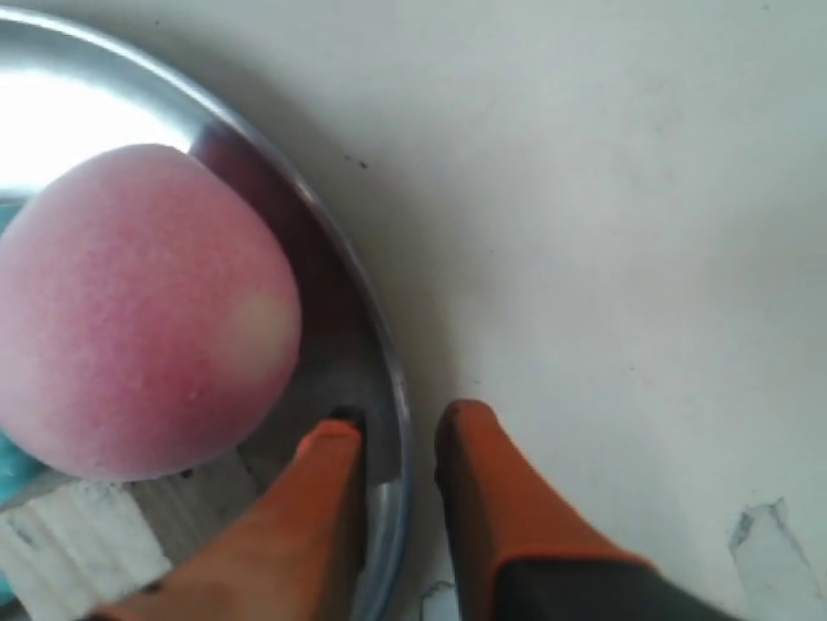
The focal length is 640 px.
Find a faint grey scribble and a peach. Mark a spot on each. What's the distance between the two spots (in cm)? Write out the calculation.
Faint grey scribble: at (760, 523), depth: about 19.0 cm
Peach: at (129, 338), depth: about 13.2 cm
Offset across the image: about 17.2 cm
Depth offset = 19.0 - 13.2 = 5.8 cm
Distance = sqrt(offset across the image^2 + depth offset^2) = sqrt(17.2^2 + 5.8^2) = 18.2 cm
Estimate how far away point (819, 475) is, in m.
0.184
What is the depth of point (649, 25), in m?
0.167
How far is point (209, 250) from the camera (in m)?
0.144
